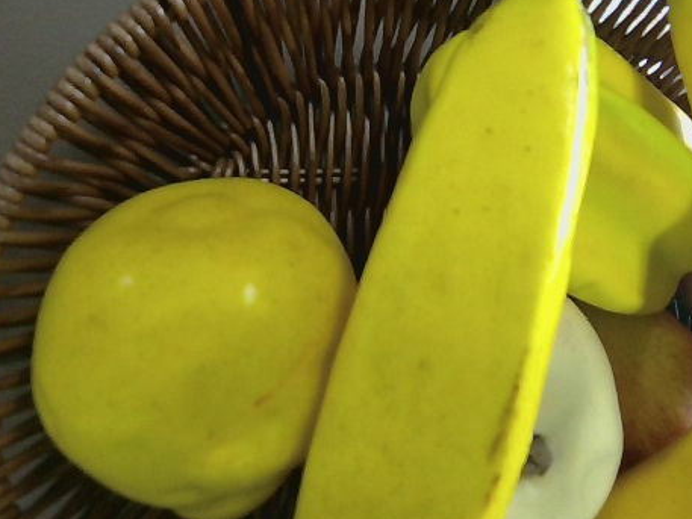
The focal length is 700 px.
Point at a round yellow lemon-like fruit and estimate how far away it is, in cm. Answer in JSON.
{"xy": [196, 307], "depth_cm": 13.1}
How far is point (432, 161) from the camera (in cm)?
13.4
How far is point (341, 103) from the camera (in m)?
0.210
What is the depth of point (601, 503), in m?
0.171
